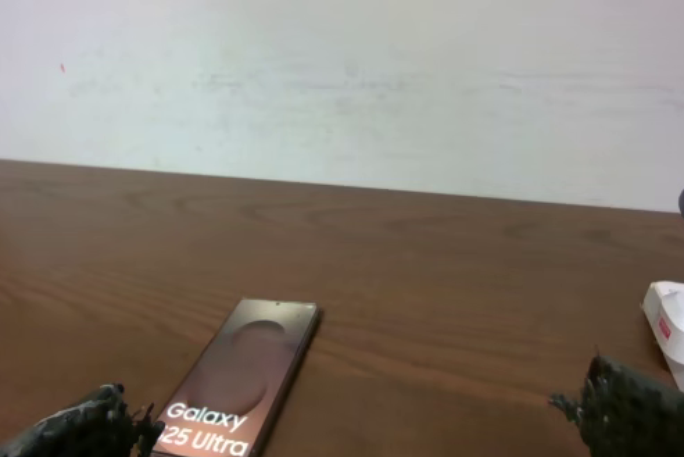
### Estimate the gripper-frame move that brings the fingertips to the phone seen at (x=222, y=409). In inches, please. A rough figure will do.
left 3 inches, down 6 inches and forward 6 inches

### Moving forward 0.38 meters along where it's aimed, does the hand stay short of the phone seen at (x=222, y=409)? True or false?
false

